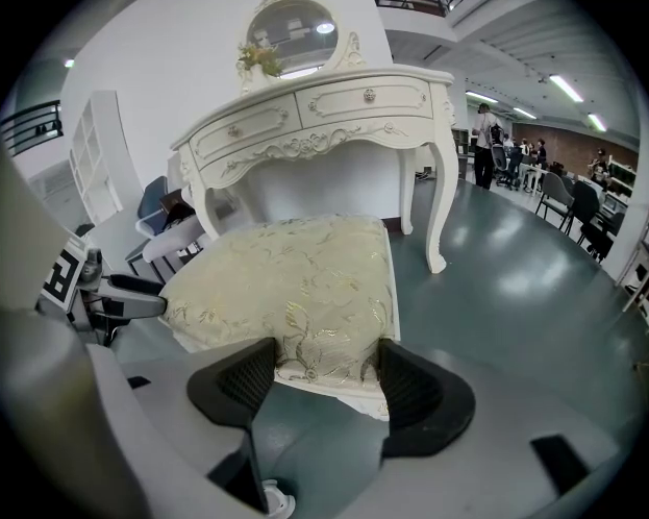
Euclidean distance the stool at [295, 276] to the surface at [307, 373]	7 cm
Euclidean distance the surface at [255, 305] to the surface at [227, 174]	53 cm
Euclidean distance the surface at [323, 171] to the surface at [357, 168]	19 cm
